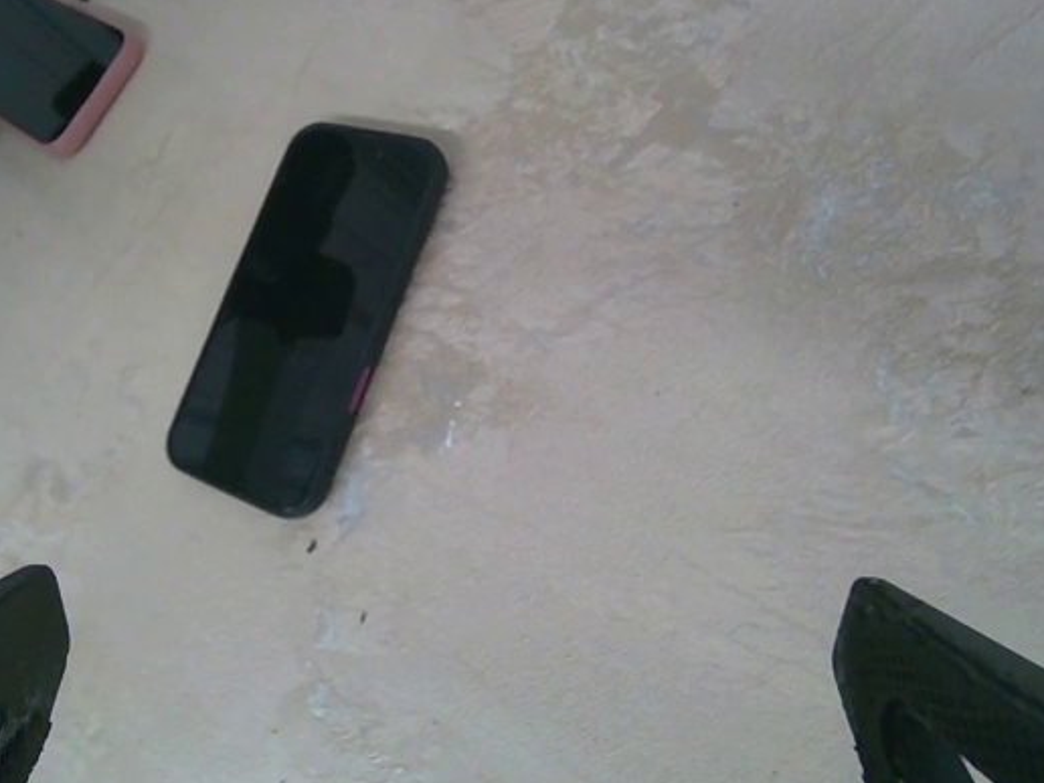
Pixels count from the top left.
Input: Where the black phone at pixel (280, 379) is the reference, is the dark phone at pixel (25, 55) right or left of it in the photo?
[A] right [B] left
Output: [B] left
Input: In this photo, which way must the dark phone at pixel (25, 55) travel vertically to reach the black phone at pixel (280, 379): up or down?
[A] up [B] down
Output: [B] down
